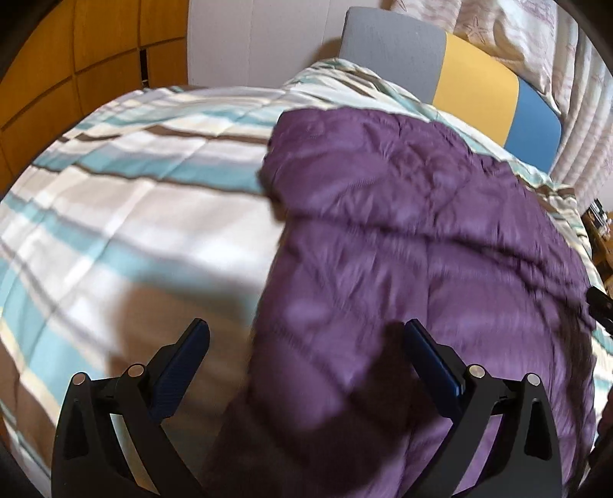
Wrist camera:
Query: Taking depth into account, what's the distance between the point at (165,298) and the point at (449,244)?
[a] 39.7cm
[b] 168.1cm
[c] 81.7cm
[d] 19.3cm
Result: d
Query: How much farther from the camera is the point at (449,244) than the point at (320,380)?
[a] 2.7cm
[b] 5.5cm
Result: b
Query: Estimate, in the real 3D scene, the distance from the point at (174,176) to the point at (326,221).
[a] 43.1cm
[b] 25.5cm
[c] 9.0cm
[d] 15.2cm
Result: d
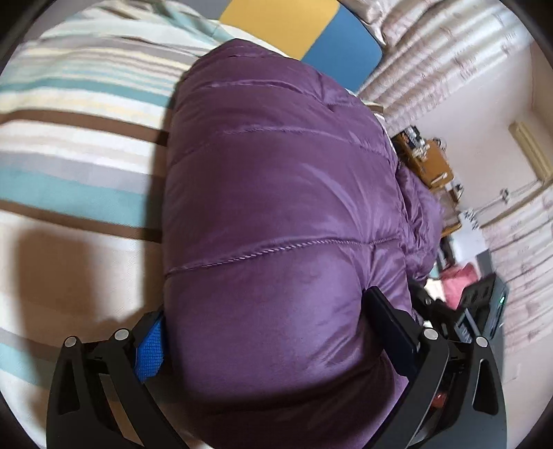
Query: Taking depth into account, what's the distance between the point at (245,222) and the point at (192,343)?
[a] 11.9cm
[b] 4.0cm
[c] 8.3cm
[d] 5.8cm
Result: d
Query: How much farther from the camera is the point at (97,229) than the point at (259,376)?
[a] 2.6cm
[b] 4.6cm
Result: a
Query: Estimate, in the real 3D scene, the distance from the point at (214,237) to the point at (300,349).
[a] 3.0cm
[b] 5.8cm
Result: b
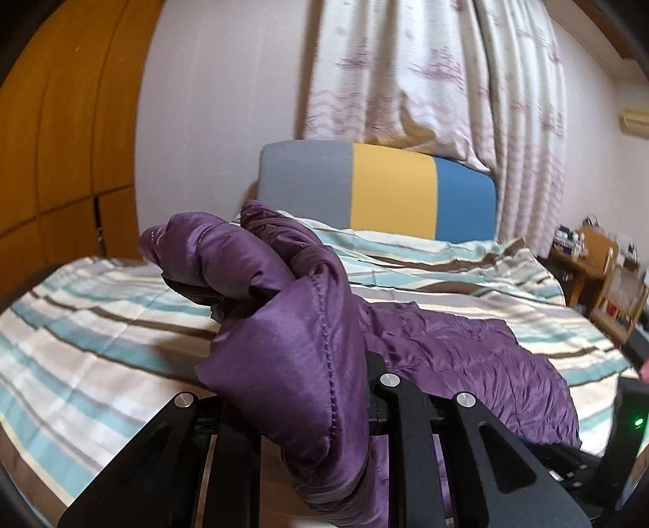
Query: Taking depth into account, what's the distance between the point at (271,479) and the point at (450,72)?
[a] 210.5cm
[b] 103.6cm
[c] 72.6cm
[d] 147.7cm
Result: d
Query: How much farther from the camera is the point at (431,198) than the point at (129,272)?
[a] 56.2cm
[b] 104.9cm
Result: a
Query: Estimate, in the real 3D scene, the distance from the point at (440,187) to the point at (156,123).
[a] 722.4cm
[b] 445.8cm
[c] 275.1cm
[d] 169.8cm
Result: d
